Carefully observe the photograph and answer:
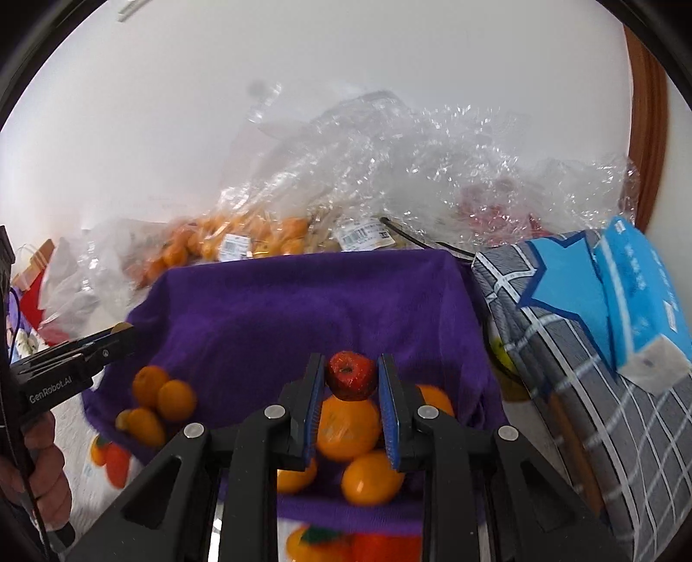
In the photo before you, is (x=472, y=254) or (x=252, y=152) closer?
(x=472, y=254)

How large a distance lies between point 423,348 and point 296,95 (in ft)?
1.08

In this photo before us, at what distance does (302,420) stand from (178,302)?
0.27m

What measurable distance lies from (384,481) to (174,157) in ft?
1.61

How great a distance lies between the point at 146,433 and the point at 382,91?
42.5cm

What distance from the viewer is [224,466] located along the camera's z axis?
0.06 meters

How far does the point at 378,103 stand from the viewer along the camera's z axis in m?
0.27

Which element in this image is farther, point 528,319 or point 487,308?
point 487,308

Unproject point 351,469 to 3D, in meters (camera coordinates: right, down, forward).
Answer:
(0.000, 0.095, 0.122)

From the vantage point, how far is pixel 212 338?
23.2 cm

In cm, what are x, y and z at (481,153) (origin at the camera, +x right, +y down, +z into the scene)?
(15.8, -17.1, 26.2)

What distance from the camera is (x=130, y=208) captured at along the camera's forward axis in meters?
0.39

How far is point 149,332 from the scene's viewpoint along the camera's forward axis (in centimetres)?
22.9

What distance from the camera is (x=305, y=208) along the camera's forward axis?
12.31 inches

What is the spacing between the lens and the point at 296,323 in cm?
23.5

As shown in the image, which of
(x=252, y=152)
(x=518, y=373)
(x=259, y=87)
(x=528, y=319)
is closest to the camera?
(x=528, y=319)

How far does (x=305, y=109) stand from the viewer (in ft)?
0.91
